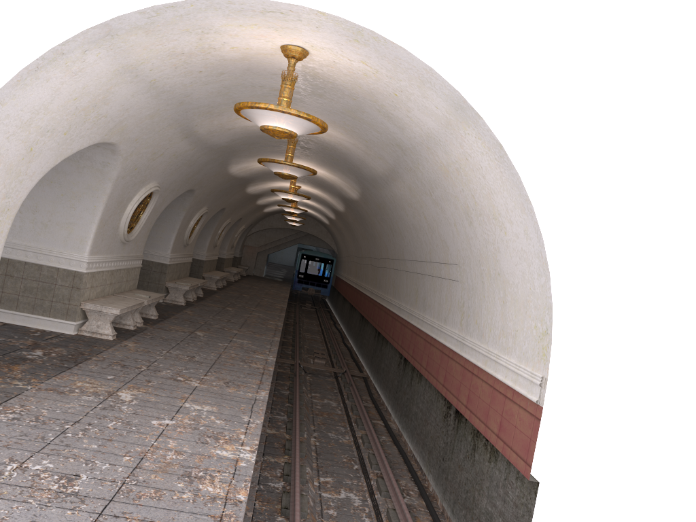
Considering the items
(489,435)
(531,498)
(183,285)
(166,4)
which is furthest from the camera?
(183,285)

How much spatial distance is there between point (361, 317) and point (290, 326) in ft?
13.5

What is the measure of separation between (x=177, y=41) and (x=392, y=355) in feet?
30.0

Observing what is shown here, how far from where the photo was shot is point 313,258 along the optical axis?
3469cm

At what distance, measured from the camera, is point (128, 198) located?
33.3ft

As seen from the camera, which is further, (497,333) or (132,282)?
(132,282)

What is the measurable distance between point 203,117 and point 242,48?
280 centimetres

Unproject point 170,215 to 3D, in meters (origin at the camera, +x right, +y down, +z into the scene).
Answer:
(-4.45, -1.15, 15.08)

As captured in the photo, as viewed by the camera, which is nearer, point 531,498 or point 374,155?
point 531,498

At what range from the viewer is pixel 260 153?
13232 millimetres

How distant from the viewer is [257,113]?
6072 millimetres

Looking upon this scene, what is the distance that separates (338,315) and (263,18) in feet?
79.4

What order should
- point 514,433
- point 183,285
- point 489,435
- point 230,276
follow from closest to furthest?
point 514,433, point 489,435, point 183,285, point 230,276

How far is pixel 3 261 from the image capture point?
9195 mm

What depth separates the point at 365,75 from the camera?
648 cm

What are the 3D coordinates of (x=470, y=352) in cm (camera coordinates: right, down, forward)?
(158, 117, 774)

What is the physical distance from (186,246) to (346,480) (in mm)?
10397

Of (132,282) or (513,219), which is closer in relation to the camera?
(513,219)

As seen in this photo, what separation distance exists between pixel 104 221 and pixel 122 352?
219 cm

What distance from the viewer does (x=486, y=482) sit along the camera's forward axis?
263 inches

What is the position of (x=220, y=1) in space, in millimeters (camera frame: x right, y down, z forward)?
(-1104, -2247, 5224)

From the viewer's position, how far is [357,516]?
24.3ft

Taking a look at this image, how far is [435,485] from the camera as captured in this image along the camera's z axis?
8.53m
